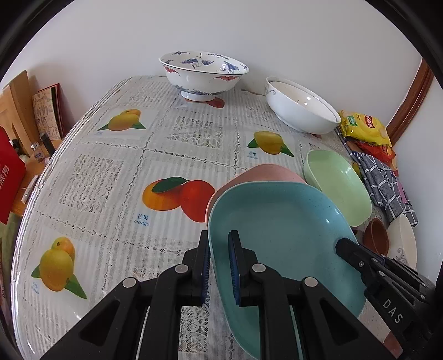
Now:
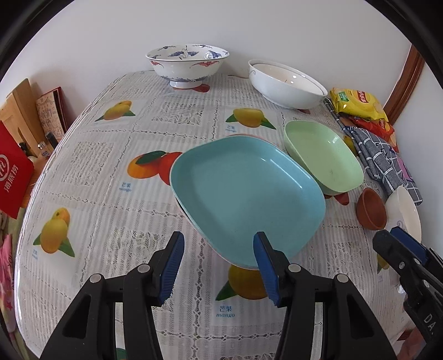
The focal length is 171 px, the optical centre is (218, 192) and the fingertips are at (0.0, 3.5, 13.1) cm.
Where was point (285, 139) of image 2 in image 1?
[306, 170]
